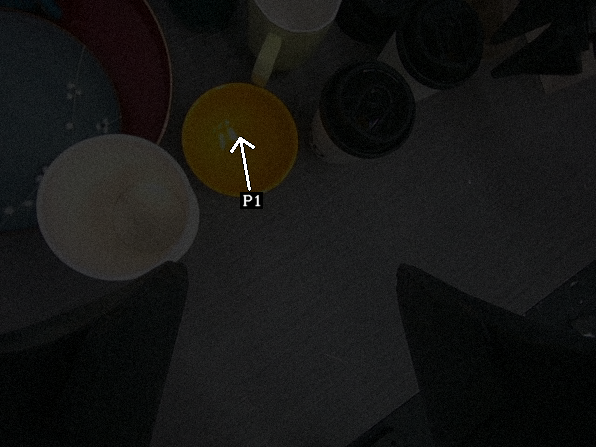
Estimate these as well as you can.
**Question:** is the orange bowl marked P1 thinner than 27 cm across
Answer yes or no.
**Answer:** Yes

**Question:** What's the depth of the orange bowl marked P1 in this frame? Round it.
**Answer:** Roughly 39 cm

